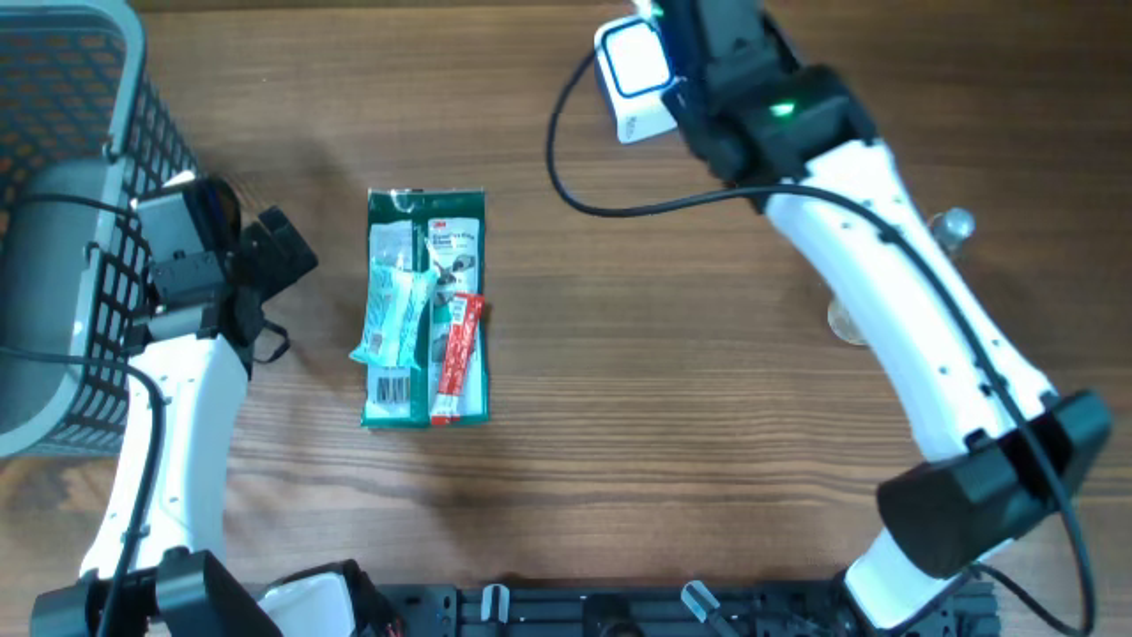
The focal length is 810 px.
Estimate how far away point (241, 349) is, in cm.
58.1
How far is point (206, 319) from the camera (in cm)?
55.2
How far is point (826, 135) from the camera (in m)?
0.47
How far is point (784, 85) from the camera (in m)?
0.48
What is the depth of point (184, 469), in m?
0.47
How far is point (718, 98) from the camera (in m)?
0.52
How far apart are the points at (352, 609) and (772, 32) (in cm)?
57.7
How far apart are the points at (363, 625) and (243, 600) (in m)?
0.29
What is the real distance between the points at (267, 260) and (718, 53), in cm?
44.8
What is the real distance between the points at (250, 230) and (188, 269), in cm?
12.8
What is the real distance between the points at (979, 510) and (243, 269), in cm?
57.0
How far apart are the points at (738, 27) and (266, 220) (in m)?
0.47
